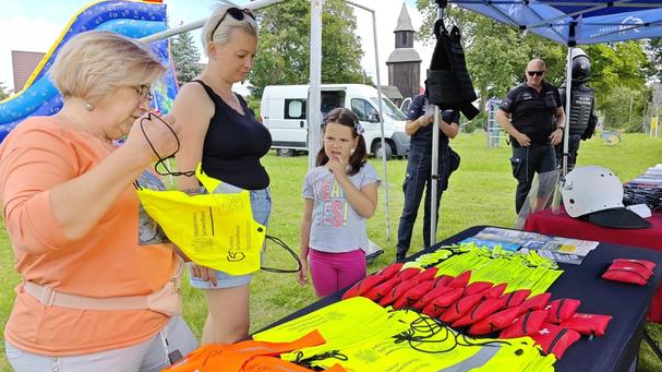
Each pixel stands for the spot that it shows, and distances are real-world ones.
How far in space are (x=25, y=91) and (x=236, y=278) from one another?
23.4 feet

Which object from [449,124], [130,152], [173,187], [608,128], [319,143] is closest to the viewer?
[130,152]

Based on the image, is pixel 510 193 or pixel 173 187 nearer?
pixel 173 187

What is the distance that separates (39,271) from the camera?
92 centimetres

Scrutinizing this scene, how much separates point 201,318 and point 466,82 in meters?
2.36

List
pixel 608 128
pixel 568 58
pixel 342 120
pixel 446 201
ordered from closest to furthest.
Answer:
pixel 342 120
pixel 568 58
pixel 446 201
pixel 608 128

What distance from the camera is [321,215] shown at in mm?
2150

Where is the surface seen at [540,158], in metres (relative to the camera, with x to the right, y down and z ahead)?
(2.08, -0.27, 4.67)

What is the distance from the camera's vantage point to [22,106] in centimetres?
695

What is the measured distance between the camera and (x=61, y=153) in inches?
33.6

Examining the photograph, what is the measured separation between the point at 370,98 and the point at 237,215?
38.5 feet

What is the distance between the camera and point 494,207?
21.7 ft

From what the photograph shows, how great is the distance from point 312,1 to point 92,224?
2545 mm

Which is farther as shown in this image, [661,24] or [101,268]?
[661,24]

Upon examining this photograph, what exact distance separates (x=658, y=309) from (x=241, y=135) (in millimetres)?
2209

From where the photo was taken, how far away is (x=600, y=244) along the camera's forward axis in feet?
7.14

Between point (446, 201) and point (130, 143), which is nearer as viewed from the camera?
point (130, 143)

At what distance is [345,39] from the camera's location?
113 feet

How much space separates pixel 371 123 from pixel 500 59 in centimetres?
1503

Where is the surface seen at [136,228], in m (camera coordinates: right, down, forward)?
(-0.42, 0.09, 1.00)

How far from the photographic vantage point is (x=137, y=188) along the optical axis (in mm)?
1002

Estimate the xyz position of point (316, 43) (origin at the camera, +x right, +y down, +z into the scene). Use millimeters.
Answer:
(-93, -939, 3076)

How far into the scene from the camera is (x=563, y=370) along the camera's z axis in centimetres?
108
